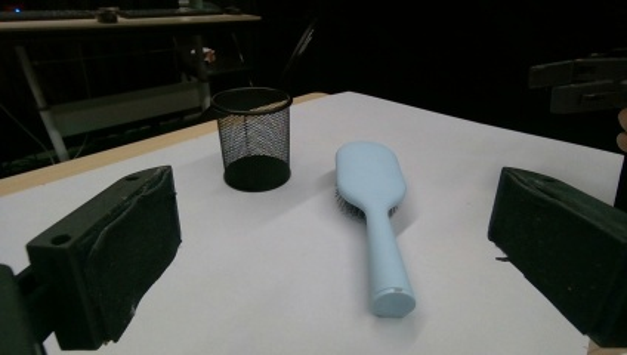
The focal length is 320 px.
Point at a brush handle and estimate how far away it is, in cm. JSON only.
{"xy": [392, 299], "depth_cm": 21.7}
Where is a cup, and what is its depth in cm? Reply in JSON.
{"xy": [252, 119], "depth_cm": 32.3}
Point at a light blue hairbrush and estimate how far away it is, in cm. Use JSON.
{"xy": [371, 181], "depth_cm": 32.6}
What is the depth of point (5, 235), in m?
0.296
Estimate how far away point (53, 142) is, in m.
1.390
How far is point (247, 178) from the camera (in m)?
0.363
